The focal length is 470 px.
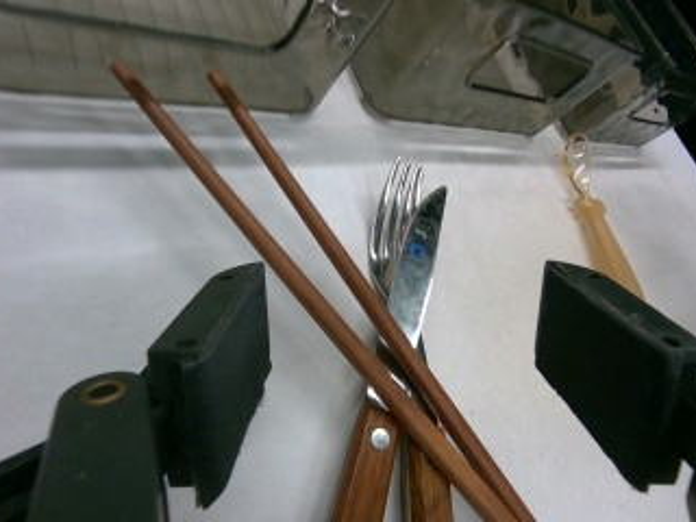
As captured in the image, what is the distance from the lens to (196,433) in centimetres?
6.6

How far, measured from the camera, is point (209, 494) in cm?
7.0

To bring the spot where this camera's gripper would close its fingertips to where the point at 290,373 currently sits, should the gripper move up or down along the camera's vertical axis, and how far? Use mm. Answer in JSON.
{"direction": "down", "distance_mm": 27}

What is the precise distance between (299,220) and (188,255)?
4.4 centimetres

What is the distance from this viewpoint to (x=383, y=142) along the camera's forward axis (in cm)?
22.3

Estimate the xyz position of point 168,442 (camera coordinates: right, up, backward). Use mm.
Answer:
(-25, -25, -66)

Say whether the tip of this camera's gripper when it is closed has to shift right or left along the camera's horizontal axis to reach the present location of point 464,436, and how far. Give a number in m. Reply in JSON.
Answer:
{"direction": "right", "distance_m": 0.024}

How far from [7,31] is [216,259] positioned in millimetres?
77

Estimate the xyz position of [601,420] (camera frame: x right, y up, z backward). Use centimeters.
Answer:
(4.4, -2.8, -8.0)

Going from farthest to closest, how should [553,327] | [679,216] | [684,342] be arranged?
[679,216] > [553,327] > [684,342]

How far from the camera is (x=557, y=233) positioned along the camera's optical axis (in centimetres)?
27.4

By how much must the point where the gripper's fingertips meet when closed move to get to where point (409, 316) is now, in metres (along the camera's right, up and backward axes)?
(0.008, -0.013, -0.058)

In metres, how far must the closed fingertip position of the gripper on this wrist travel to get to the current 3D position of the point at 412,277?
0.067

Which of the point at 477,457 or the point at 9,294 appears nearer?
the point at 9,294

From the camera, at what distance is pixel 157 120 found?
14.7 centimetres

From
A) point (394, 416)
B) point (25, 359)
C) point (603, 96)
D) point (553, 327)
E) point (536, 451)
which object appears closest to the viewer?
point (553, 327)

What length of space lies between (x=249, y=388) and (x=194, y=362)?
23 mm

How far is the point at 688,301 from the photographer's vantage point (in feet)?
1.096

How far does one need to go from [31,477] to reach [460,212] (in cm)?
20.3

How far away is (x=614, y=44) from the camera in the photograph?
23.4 cm

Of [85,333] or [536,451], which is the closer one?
[85,333]

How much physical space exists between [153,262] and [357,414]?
7.9 cm

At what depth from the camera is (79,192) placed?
138mm

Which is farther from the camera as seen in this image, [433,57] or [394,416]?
[433,57]

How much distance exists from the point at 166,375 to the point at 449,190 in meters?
0.193

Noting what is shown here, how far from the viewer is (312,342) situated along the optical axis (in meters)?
0.156

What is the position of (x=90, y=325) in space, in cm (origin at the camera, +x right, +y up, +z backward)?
(-6.6, -1.7, -12.4)
